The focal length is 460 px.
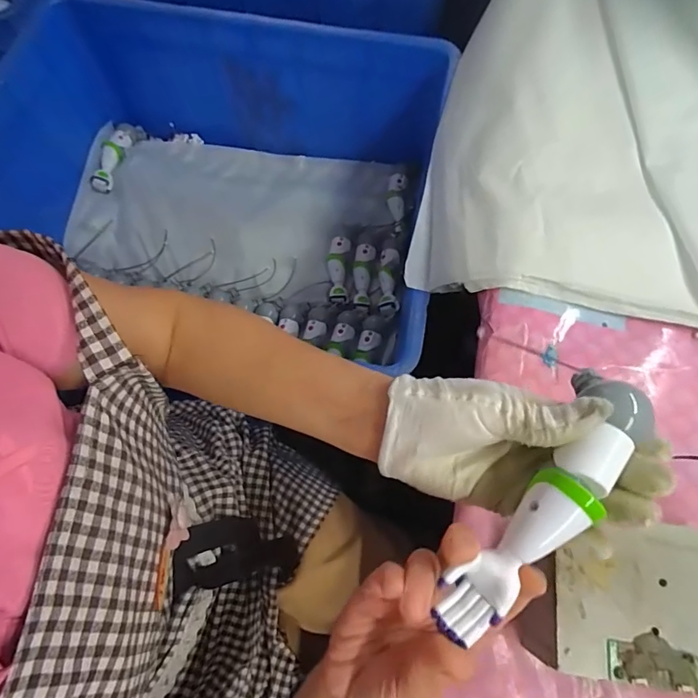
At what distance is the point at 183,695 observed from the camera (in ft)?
1.300

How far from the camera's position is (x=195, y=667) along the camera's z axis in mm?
401

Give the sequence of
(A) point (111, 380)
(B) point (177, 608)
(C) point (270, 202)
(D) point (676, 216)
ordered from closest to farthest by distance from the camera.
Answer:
1. (A) point (111, 380)
2. (B) point (177, 608)
3. (D) point (676, 216)
4. (C) point (270, 202)

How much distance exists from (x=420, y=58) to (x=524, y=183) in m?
0.277

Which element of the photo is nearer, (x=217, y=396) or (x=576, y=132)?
(x=217, y=396)

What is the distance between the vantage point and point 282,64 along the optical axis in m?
0.659

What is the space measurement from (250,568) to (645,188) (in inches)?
20.53

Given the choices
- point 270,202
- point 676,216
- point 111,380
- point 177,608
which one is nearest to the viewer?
point 111,380

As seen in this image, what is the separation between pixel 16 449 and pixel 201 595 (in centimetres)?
25.5

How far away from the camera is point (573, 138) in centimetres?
47.5

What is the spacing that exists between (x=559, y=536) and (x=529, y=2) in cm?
62.3

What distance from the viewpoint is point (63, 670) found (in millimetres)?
204

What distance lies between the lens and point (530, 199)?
45.0 centimetres

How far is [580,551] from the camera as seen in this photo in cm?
28.8

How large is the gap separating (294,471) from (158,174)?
0.591m

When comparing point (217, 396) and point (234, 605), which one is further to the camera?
point (234, 605)

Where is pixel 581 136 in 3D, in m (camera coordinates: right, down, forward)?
(0.240, -0.219, 0.474)

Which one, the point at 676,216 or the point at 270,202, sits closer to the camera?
the point at 676,216

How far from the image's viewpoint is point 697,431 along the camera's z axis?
0.364 meters

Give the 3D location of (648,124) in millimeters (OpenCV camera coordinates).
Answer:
(311, -234, 478)

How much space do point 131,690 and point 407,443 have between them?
19.5 cm

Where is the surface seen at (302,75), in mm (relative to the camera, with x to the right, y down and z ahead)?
(-68, -397, 667)

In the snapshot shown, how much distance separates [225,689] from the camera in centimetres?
42.9
